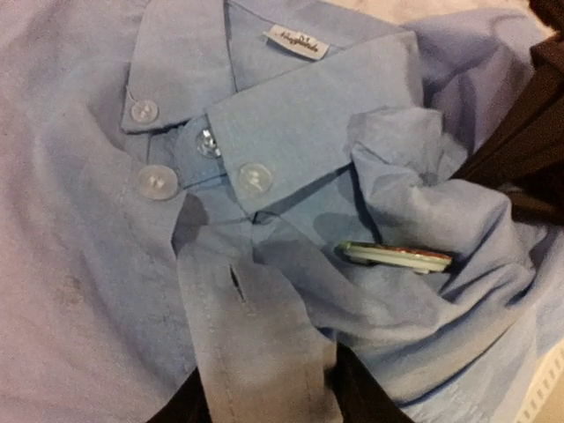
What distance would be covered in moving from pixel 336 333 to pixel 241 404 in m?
0.04

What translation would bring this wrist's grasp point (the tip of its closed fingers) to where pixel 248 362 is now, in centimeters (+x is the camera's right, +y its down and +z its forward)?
(-0.8, -1.2, -2.2)

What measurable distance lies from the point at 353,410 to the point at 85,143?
0.464 ft

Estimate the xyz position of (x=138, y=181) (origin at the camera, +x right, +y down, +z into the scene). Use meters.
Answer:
(-0.055, -0.010, 0.109)

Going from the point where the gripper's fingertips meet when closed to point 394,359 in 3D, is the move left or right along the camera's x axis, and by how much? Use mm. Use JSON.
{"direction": "right", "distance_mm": 41}

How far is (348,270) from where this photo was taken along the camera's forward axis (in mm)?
105

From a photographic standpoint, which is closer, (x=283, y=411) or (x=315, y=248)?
(x=283, y=411)

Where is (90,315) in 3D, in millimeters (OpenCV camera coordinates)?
(-80, 46, 105)

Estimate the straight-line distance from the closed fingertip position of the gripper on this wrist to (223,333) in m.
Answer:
0.03

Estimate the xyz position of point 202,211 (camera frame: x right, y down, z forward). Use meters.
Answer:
(-0.030, 0.001, 0.115)

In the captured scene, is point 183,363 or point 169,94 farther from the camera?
point 169,94

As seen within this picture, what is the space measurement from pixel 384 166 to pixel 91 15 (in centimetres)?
18.5

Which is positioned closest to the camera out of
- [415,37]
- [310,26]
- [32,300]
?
[32,300]

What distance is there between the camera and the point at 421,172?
0.373 feet

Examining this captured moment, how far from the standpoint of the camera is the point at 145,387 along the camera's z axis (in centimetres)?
10.2

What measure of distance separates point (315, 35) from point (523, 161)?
0.394 feet

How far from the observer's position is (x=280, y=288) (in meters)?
0.09

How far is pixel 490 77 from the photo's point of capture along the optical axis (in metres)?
0.11

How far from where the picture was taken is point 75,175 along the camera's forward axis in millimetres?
110

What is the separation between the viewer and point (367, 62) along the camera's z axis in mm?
119

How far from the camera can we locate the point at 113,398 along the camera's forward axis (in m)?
0.10

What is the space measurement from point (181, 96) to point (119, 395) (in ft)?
0.44

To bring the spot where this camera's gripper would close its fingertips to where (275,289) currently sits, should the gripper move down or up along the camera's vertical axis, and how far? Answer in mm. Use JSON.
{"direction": "up", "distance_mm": 28}

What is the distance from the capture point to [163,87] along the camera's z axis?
0.412 feet

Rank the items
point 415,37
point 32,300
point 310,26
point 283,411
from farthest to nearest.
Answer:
1. point 310,26
2. point 415,37
3. point 32,300
4. point 283,411

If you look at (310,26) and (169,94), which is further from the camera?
(310,26)

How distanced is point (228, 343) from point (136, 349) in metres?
0.06
